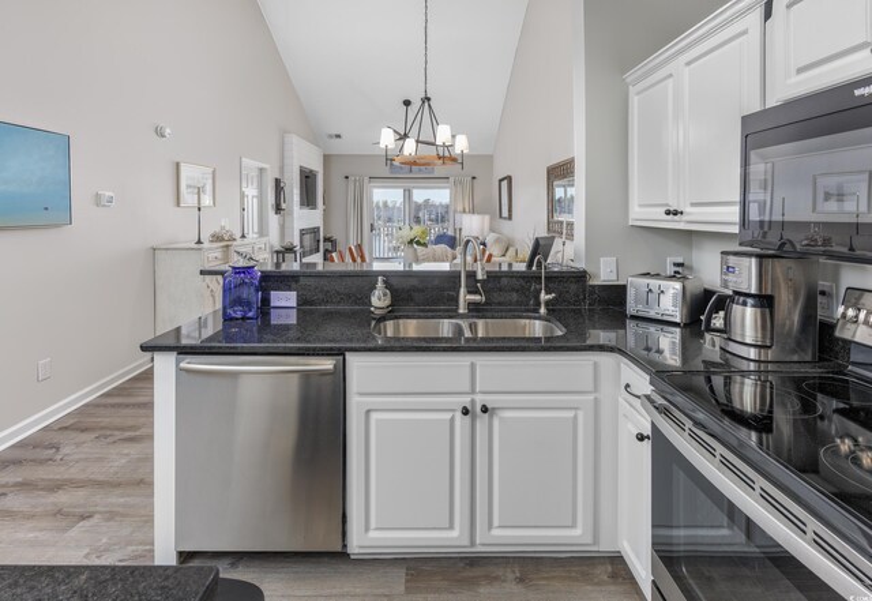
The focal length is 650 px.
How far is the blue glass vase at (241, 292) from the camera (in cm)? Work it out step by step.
Opposite edges: (241, 265), (241, 320)
Physical span ≈ 22.6 cm
Apparent span = 320 - 265 = 55 px
Depth = focal length · physical span / apparent span = 650 · 22.6 / 55 = 267.1 cm
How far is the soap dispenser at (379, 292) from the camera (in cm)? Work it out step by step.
Opposite edges: (380, 275), (379, 314)
Physical span ≈ 16.3 cm
Apparent span = √((380 - 379)² + (314 - 275)²) = 39 px
Depth = focal length · physical span / apparent span = 650 · 16.3 / 39 = 271.7 cm
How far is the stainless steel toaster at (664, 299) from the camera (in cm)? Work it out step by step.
Opposite edges: (626, 294), (703, 299)
Physical span ≈ 30.9 cm
Apparent span = √((703 - 626)² + (299 - 294)²) = 77 px
Depth = focal length · physical span / apparent span = 650 · 30.9 / 77 = 260.8 cm
